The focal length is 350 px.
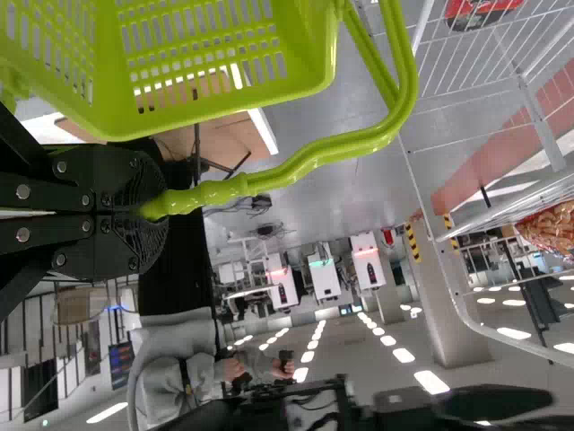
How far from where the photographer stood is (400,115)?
0.203 m

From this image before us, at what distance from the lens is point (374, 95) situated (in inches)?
82.36

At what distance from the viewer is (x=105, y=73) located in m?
0.329

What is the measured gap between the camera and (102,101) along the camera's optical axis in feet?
1.065

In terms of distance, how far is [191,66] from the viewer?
1.157ft

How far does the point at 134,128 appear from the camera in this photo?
339mm

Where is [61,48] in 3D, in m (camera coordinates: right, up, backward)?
(-0.180, 0.131, -0.279)

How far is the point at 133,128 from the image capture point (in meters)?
0.339

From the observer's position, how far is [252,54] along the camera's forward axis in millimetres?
346
